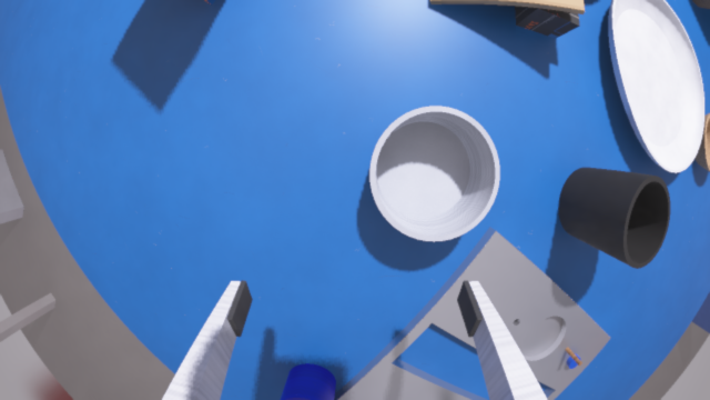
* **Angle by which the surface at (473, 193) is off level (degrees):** 86
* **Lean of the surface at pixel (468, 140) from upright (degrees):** 5
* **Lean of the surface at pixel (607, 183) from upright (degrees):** 1
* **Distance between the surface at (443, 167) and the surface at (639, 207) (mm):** 160
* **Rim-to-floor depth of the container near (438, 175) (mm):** 35
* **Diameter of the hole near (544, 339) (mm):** 49
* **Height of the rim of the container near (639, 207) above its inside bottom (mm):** 69
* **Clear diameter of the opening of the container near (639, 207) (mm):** 53
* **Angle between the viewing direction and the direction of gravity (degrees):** 10
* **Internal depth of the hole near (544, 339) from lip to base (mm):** 7
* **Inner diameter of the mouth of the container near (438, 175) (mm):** 66
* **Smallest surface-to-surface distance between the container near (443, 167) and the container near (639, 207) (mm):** 76
